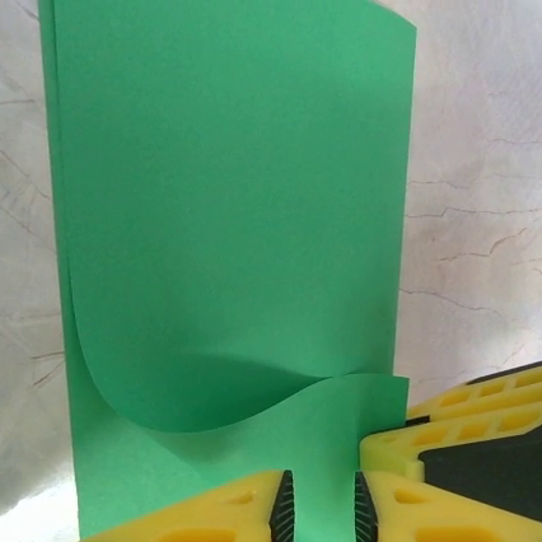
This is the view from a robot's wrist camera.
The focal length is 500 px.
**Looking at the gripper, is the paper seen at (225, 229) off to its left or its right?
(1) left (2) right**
1

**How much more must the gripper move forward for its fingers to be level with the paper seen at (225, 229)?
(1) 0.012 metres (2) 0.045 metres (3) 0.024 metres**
2

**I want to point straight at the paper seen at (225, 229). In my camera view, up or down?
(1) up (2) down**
1

